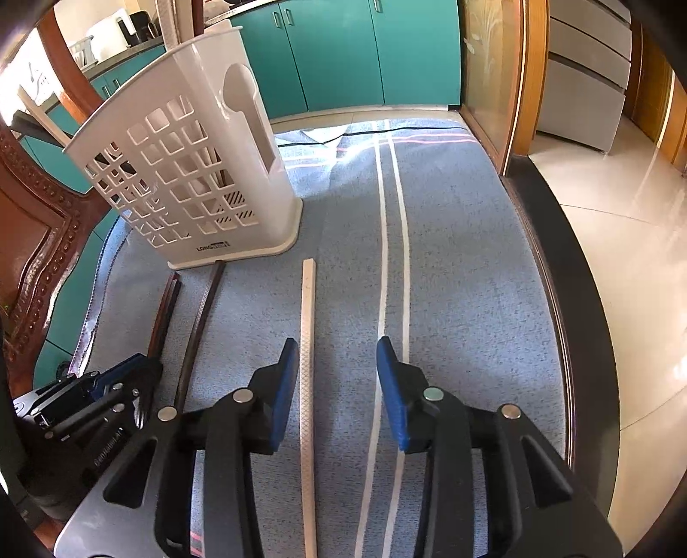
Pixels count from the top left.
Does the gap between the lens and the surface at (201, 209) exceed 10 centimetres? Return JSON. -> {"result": true}
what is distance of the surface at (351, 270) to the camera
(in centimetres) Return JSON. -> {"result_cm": 17.2}
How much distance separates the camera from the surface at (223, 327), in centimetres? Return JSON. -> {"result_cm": 17.2}
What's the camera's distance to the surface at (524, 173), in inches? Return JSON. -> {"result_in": 33.2}
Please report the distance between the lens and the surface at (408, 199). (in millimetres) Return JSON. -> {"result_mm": 185}
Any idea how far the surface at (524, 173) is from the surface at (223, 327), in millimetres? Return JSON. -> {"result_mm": 1190}
